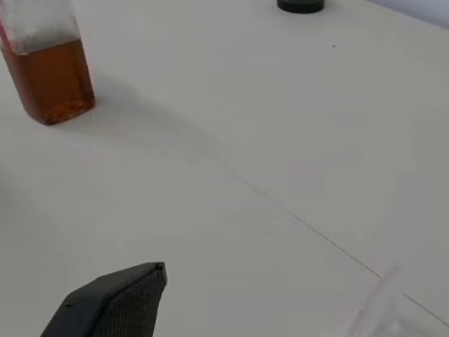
Tell me if the drink at pixel (x=50, y=77) would slide into a 8 centimetres opening without touching the sides. Return a boolean. -> True
